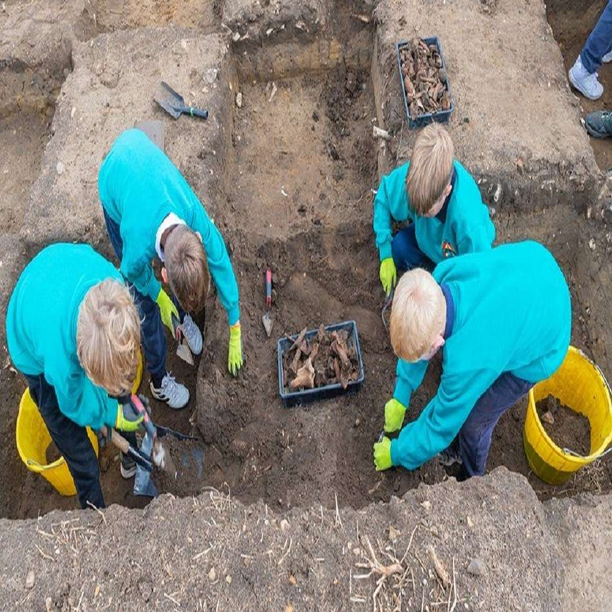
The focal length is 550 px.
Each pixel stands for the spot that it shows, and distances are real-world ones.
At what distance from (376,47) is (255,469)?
13.2ft

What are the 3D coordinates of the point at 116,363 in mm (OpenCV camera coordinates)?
(-866, 263, 2502)

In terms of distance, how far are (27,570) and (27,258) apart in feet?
7.98

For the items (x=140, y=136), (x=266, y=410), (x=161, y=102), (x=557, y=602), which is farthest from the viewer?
(x=161, y=102)

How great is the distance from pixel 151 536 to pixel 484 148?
356 centimetres

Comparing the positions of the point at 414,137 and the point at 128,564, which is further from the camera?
the point at 414,137

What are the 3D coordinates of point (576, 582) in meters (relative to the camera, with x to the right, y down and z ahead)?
(1.29, 1.32, 2.62)

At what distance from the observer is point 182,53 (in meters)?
5.14

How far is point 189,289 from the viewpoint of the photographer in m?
2.87

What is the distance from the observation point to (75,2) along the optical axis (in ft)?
19.7

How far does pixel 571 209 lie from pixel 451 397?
93.9 inches

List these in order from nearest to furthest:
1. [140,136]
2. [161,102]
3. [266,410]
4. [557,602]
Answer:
1. [557,602]
2. [140,136]
3. [266,410]
4. [161,102]

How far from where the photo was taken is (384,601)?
2477 mm

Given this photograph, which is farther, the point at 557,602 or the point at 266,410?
the point at 266,410

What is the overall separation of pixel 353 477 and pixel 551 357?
4.92ft

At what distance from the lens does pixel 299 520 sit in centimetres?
275

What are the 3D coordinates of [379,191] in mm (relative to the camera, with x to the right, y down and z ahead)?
(522, -813, 3877)

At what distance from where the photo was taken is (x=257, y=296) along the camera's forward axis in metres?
4.46

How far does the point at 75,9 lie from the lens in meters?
5.91

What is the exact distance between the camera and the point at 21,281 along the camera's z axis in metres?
2.87

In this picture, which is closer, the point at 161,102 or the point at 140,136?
the point at 140,136

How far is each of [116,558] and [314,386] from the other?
5.54 feet

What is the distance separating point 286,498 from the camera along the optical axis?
143 inches
